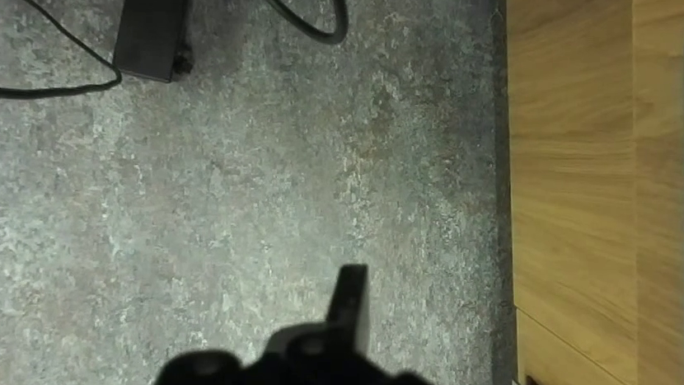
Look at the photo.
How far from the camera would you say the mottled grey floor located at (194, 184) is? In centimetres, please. 88.4 cm
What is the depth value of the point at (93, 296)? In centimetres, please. 88.3 cm
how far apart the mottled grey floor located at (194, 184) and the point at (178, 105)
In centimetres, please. 11.0 cm
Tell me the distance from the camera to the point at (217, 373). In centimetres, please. 10.8 cm
